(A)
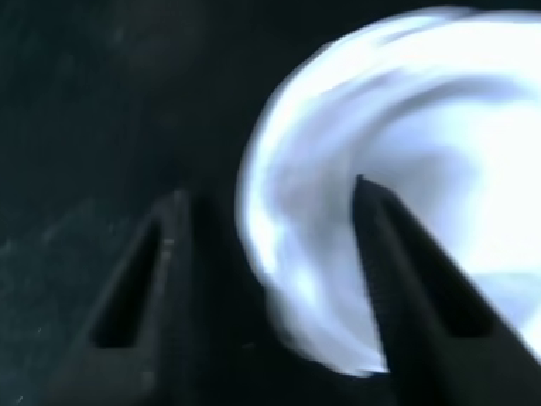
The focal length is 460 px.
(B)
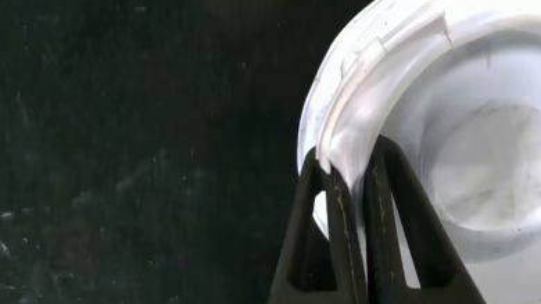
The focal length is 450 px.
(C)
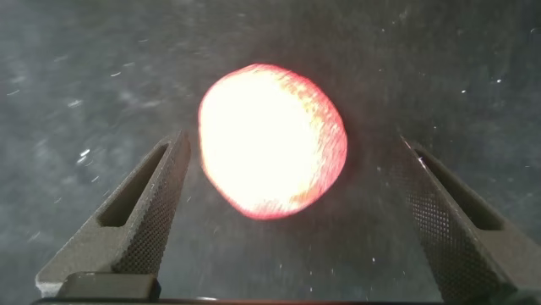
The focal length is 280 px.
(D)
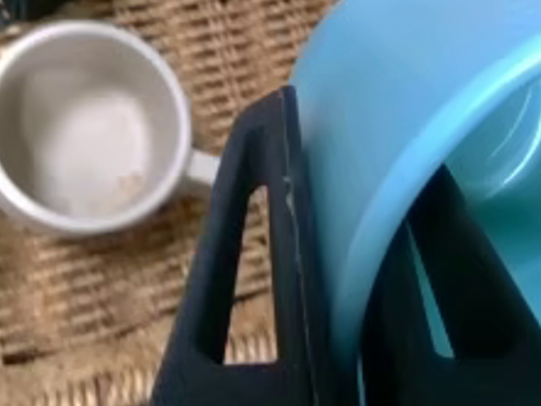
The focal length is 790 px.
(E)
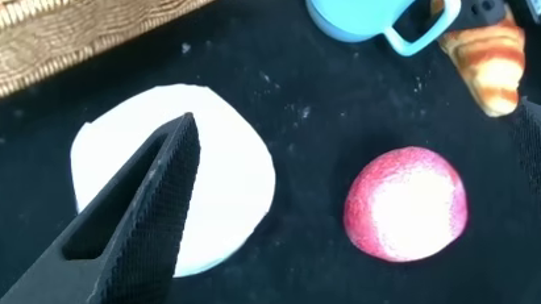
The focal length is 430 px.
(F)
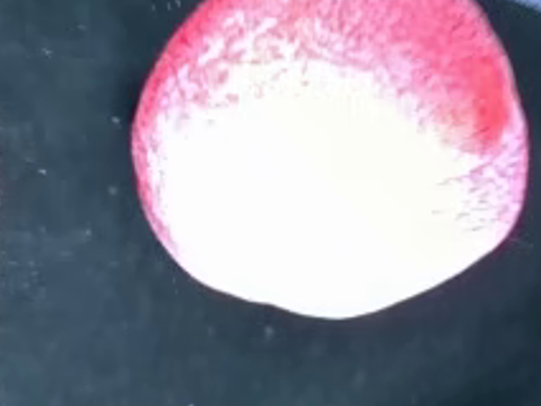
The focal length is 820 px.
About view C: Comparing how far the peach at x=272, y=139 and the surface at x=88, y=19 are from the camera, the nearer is the peach at x=272, y=139.
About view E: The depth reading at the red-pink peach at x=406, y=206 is 22.7 cm.
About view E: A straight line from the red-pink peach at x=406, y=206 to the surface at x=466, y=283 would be 10.1 cm long.
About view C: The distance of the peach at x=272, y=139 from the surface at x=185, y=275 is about 16.8 cm.
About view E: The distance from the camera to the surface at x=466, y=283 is 28.1 cm.
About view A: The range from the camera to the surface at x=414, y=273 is 9.2 cm.
